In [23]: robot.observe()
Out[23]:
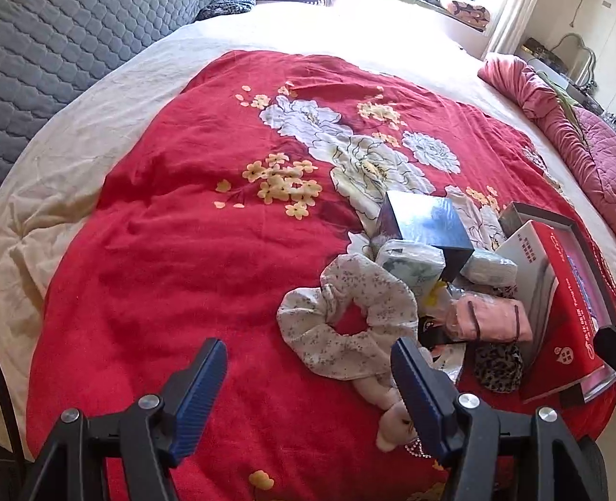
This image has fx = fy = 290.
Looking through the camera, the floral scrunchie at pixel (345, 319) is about 0.24 m away.
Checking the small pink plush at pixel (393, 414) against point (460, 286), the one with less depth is the small pink plush at pixel (393, 414).
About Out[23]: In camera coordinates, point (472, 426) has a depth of 0.06 m.
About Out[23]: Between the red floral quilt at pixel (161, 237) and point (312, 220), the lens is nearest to the red floral quilt at pixel (161, 237).
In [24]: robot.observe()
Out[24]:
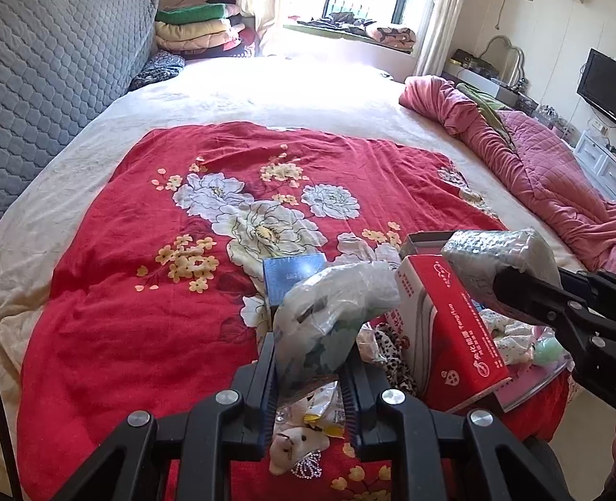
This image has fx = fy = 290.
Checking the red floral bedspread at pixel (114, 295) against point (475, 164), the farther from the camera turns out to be point (475, 164).
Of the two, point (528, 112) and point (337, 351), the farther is point (528, 112).
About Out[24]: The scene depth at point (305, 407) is 0.24 m.
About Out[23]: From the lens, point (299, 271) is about 0.27 m away.
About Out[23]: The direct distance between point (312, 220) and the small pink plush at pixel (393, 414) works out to 0.20 m.
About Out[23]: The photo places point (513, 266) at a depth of 0.23 m.
